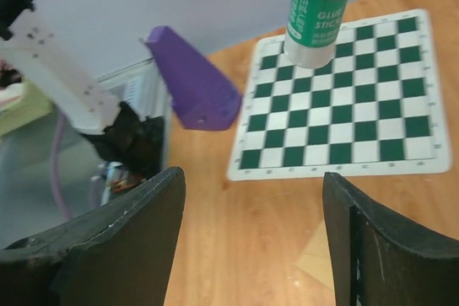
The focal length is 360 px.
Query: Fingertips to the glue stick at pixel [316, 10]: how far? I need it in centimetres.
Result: 7.0 cm
